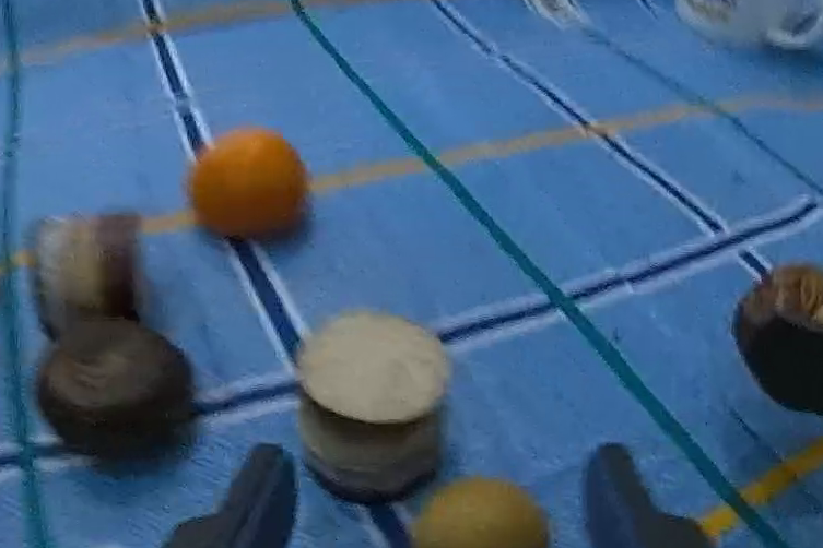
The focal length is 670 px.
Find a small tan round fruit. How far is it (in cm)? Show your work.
Position in the image: (481, 536)
Edge pixels: (410, 538), (550, 538)
Span in the image = 550 - 410 = 140 px
True span ≈ 2.8 cm
Depth = focal length · true span / span in the image = 670 · 2.8 / 140 = 13.4 cm
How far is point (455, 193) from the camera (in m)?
0.23
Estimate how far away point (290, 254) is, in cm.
20.2
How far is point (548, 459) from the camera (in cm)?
15.8
